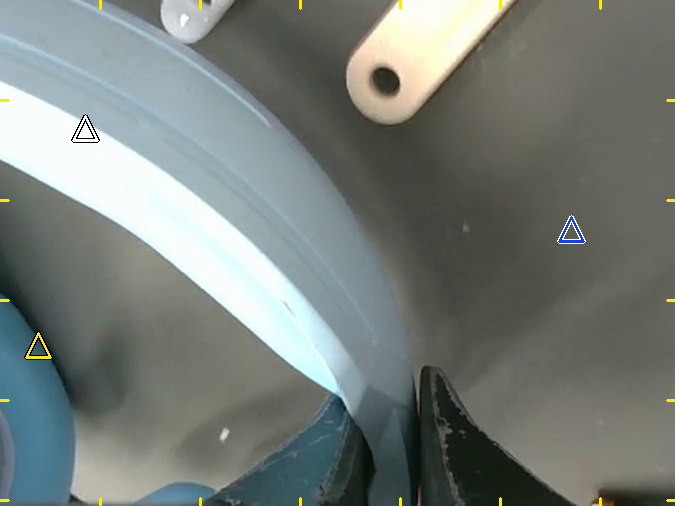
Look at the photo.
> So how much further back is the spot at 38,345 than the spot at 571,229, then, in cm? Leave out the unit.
10.2
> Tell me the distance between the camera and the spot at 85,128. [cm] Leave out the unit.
9.4
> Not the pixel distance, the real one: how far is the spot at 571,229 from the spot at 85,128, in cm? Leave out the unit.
8.6
